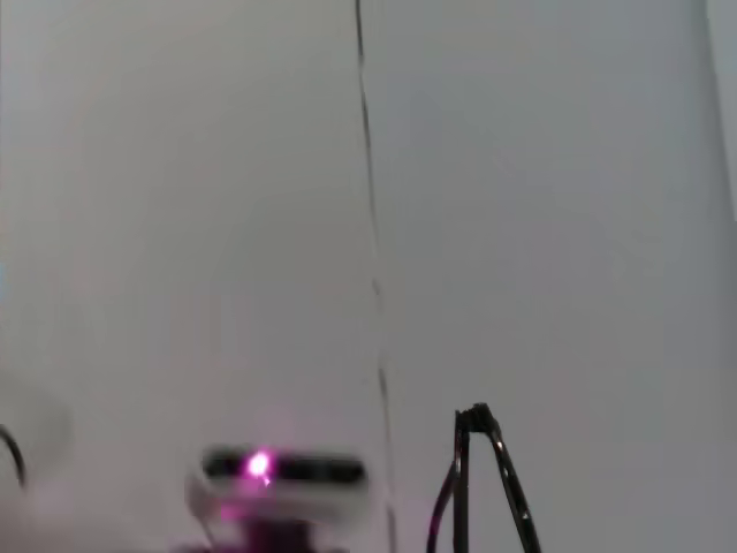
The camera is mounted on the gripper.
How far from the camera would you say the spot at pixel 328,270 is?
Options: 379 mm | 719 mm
719 mm
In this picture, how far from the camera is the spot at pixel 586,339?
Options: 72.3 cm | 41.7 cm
72.3 cm
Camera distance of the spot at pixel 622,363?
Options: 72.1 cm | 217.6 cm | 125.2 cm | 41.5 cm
72.1 cm
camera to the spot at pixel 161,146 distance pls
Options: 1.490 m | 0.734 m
0.734 m
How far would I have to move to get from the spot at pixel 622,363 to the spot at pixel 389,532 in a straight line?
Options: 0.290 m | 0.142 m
0.290 m
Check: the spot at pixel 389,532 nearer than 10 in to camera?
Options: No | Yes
No
